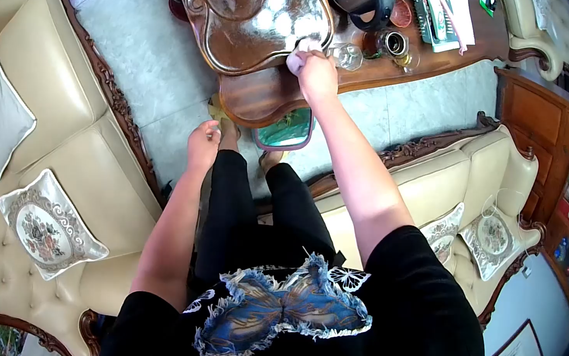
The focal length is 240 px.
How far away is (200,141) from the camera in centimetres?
46.6

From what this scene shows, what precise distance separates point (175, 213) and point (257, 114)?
0.349 metres

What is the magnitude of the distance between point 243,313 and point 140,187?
0.708 meters

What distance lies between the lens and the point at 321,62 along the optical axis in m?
0.411

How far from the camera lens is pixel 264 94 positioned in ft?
1.910

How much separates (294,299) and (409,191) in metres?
0.935

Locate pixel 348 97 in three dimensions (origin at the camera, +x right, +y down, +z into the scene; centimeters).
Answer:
(35.0, -42.0, 117.9)

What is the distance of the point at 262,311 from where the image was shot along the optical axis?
219mm

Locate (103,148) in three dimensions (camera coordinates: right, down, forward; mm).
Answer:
(-583, -95, 605)

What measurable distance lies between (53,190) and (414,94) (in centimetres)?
181.6

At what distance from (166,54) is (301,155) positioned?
0.869 m

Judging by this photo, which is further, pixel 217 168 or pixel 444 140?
pixel 444 140

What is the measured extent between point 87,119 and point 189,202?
540mm

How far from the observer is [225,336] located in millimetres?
190

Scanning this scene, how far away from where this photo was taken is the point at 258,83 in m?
0.570

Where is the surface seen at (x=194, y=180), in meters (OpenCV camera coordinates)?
(-0.166, 0.004, 0.419)

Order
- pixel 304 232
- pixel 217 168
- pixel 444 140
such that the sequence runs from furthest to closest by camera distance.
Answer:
pixel 444 140 → pixel 217 168 → pixel 304 232

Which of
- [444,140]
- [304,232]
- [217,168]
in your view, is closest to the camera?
[304,232]

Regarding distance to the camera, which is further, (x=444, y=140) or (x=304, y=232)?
(x=444, y=140)

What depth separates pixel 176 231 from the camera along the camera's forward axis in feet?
1.180

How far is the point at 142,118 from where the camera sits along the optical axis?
3.281 ft

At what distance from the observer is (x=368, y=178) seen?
0.350m
